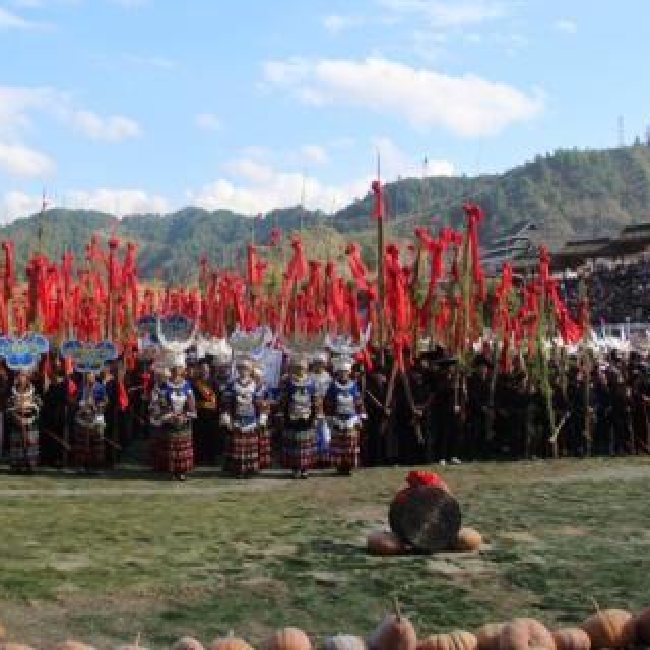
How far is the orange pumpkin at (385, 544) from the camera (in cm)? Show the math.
Endpoints: (365, 548), (405, 548)
Physical size ~ 35.6 cm
Size in the image = 405 - 365 = 40 px
Focal length ~ 990 px
Depth = focal length * physical size / size in the image = 990 * 35.6 / 40 = 881.1 cm
